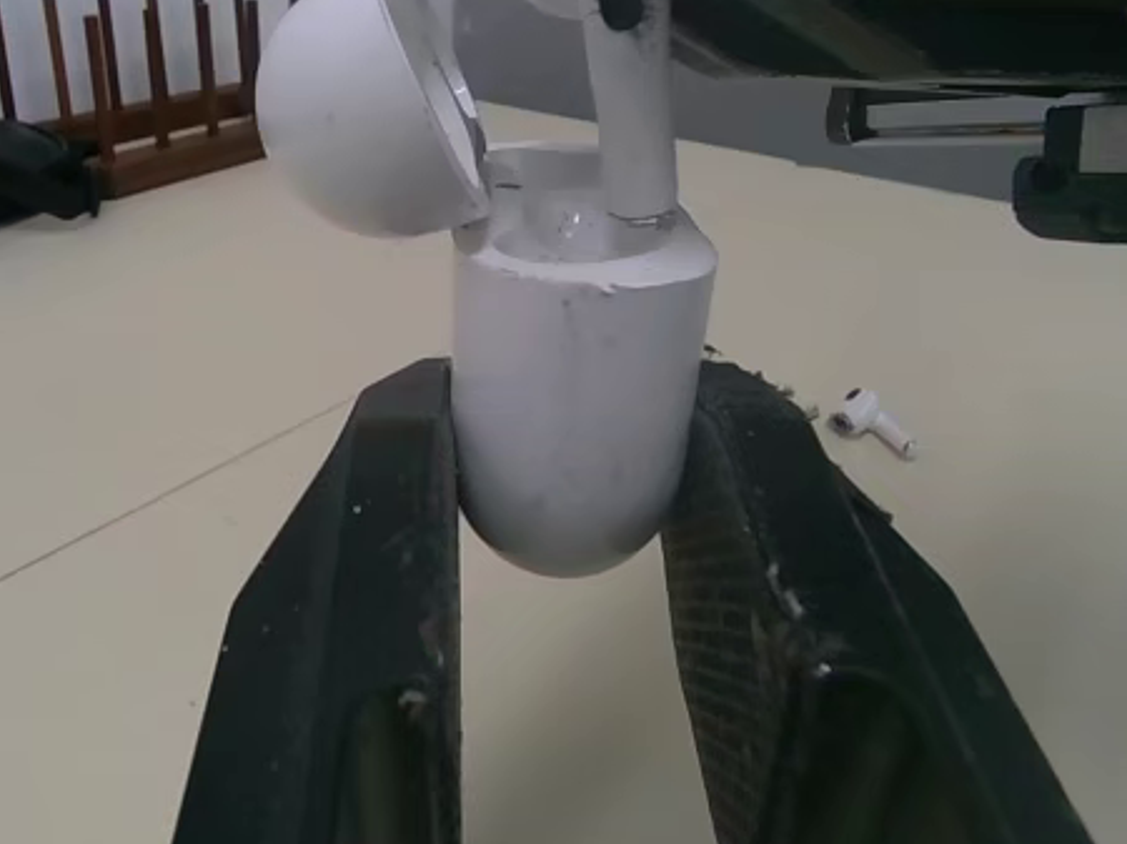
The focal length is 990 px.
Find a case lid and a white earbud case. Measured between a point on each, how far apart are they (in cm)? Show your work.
Case lid: pixel (364, 96), depth ≈ 6.9 cm
White earbud case: pixel (582, 376), depth ≈ 7.3 cm
Difference across the image ≈ 2.6 cm
Depth difference = 7.3 - 6.9 = 0.4 cm
Total distance = √(difference across the image² + depth difference²) = √(2.6² + 0.4²) = 2.6 cm
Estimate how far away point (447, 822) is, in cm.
6.3
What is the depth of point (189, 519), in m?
0.279
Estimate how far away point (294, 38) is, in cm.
7.3
